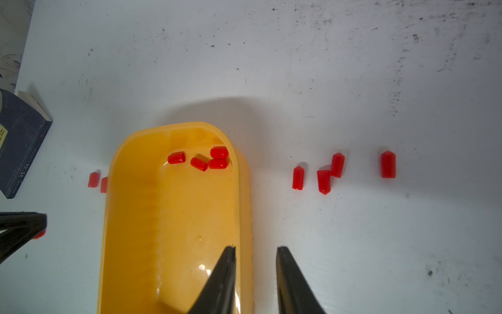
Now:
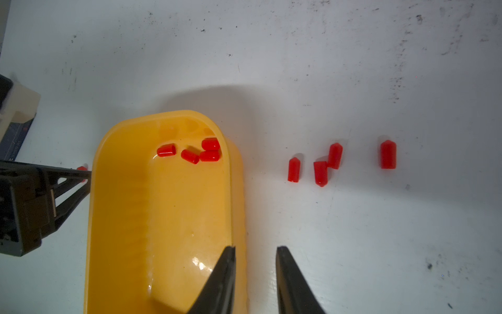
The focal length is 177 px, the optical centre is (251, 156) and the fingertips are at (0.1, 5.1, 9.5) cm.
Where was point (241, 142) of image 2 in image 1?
[247, 151]
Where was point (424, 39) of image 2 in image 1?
[421, 56]
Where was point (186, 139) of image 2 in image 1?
[195, 147]
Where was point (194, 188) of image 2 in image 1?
[202, 194]
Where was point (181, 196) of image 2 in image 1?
[190, 202]
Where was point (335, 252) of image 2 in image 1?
[338, 258]
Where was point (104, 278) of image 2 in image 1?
[116, 280]
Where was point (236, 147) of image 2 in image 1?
[243, 155]
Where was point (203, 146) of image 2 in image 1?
[212, 154]
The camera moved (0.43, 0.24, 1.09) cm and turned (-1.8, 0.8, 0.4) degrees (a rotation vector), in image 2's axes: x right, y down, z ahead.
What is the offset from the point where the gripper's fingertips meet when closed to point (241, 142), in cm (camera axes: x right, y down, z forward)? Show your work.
Match in image 1: (247, 151)
Lens distortion: small
With the camera's turn undone = (247, 151) rotated by (1.8, -0.8, -0.4) degrees = (244, 145)
Parallax in x = 244 - 241 = 3 px, too small to triangulate
Depth ≈ 21.1 cm
Right of the camera ≈ -1.2 cm
Down from the camera ≈ -1.5 cm
From the fingertips = (right, down, depth) - fingertips = (-1.2, -1.5, 21.1) - (0.1, 5.1, 9.5) = (-1.3, -6.6, 11.6) cm
Between the fingers? no
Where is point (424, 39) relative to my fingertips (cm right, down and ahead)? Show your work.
Match in image 1: (421, 56)
Lens distortion: small
With the camera's turn undone = (421, 56) rotated by (1.8, -0.8, -0.4) degrees = (419, 49)
Parallax in y = 49 - 39 = 10 px
Pixels from centre = 49 - 156 = -107 px
Depth = (focal length · move down - pixels from centre · move ahead) / parallax = (177 · 0.24 - (-107) · 1.09) / 10 = (42.48 - (-116.63)) / 10 = 159.11 / 10 = 15.9 cm
Right of the camera ≈ 15.7 cm
Down from the camera ≈ -9.8 cm
From the fingertips = (right, down, depth) - fingertips = (15.7, -9.8, 15.9) - (0.1, 5.1, 9.5) = (15.6, -14.9, 6.4) cm
Between the fingers? no
